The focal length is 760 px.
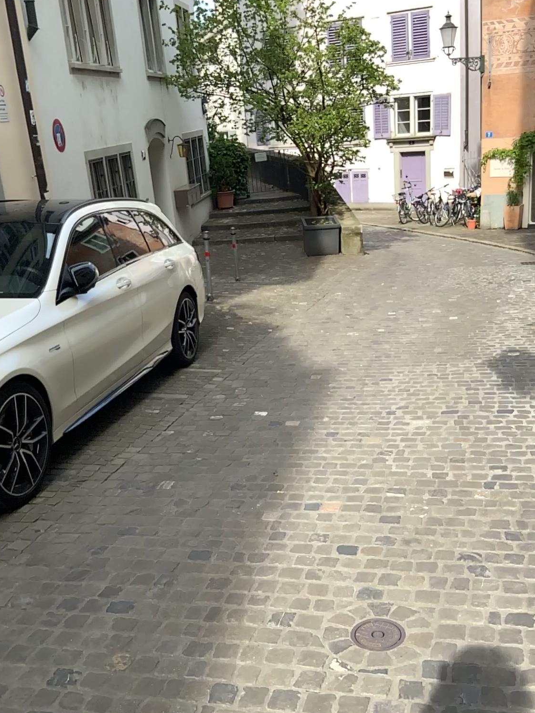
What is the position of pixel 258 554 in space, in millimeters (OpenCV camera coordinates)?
(-39, 837, 3224)

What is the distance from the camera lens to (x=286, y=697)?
7.63 ft

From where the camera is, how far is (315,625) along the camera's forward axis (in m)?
2.67

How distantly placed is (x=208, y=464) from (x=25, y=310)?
1417mm

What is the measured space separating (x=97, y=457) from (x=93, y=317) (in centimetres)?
87

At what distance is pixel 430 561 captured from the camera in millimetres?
3032

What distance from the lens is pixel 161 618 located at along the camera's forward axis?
281 centimetres

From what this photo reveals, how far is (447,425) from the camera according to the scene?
14.8 feet

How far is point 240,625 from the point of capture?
2718mm

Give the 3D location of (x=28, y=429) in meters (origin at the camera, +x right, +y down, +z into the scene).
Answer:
(-1.26, 0.38, 4.06)

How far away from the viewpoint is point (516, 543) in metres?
3.09

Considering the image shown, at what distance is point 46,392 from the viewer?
4249 millimetres

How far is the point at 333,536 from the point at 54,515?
4.66ft

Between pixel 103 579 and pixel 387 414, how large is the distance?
228 centimetres

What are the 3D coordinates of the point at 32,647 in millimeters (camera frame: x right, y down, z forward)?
(-828, 1027, 2715)

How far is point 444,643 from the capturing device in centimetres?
251
